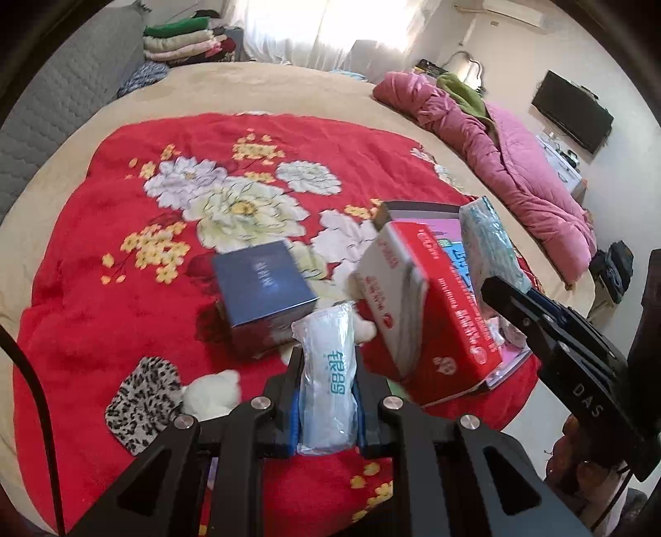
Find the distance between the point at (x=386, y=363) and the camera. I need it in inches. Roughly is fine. About 10 in.
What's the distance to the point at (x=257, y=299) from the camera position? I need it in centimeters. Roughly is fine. About 19 cm.
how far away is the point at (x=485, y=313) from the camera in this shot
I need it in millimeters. About 149 mm.
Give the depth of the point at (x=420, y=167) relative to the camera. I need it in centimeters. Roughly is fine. About 53 cm.
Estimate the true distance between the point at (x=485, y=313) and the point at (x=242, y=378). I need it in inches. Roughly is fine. About 8 in.
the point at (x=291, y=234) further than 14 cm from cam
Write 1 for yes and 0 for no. 1
